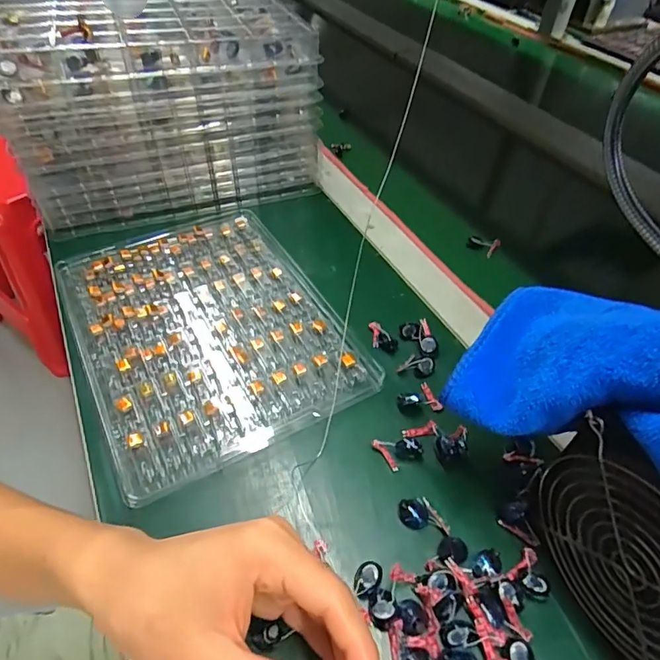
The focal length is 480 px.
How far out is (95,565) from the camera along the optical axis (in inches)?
9.05

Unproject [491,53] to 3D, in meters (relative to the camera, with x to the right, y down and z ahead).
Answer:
(0.438, -0.750, 1.301)

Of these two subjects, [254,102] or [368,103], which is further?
[368,103]

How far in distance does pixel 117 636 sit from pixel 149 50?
453 millimetres

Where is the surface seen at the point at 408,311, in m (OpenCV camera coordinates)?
(0.070, -0.016, 0.427)

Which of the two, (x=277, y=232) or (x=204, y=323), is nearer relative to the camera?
(x=204, y=323)

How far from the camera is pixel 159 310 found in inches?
16.18

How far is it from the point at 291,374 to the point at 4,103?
34.2cm

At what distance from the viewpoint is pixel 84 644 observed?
411mm

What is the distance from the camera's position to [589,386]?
8.42 inches

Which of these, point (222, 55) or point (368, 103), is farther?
point (368, 103)

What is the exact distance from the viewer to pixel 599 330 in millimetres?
227

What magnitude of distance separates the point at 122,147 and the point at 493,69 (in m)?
1.24

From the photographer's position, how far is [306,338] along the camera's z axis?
0.40 meters

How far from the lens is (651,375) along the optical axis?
0.20 metres

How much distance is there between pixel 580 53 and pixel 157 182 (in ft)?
3.39

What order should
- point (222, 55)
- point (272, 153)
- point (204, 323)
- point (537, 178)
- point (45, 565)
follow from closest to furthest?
point (45, 565)
point (204, 323)
point (222, 55)
point (272, 153)
point (537, 178)

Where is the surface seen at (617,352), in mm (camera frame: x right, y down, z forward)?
(126, 10, 210)

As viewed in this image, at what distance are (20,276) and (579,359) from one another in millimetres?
1262

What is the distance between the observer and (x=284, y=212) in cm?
54.2

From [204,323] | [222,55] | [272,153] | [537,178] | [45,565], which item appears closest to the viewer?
[45,565]

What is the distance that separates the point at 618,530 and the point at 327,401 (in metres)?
0.19

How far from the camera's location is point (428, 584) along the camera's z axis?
27.4 centimetres
